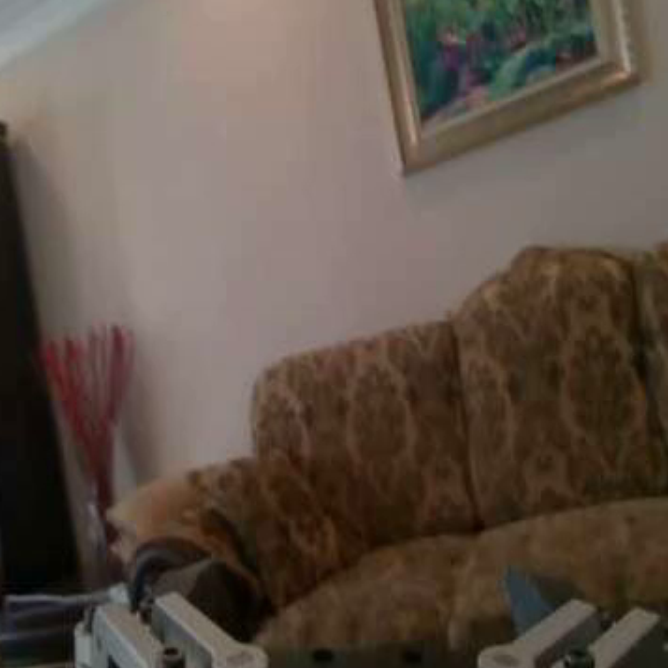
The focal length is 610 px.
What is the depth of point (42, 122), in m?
2.809
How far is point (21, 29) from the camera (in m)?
2.827
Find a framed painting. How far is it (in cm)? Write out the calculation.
Pixel: (506, 25)
Edge pixels: (383, 50), (627, 9)
Span in pixels = √((627 − 383)² + (50 − 9)²) = 247 px
True span ≈ 78.9 cm
Depth = focal length × true span ÷ span in pixels = 610 × 78.9 ÷ 247 = 194.9 cm
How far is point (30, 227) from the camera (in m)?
2.862
